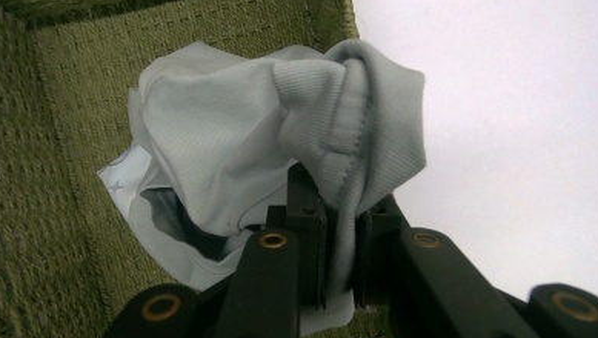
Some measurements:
### Let me know the depth of the surface at (x=548, y=249). Answer in cm. Leave out the unit.
34.3

### How far into the scene is the surface at (x=60, y=20), counting from the camera in cm? Leave out the unit.
29.2

### i need the depth for the surface at (x=537, y=175)
Answer in cm. Leave out the unit.
33.9

### How far does the surface at (x=583, y=157) lie from the point of view of this shot in cm? Leave out the unit.
34.2

### What distance is the surface at (x=314, y=140) from the camera at in cm? Leave out the unit.
9.0

